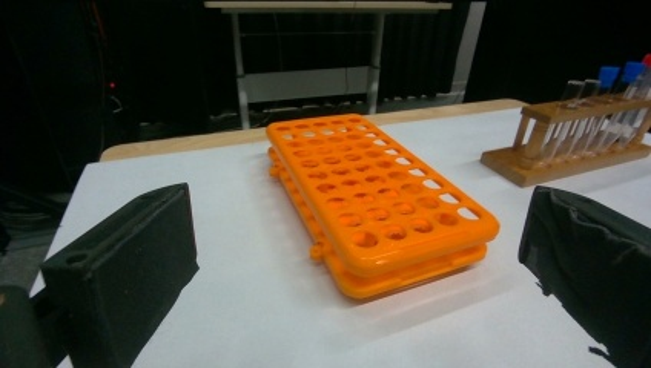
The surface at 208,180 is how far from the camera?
14.8 inches
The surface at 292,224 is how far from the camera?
12.3 inches
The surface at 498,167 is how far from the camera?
15.9 inches
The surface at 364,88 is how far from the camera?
76.8 inches
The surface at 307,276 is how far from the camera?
10.1 inches
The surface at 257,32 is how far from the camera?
72.2 inches
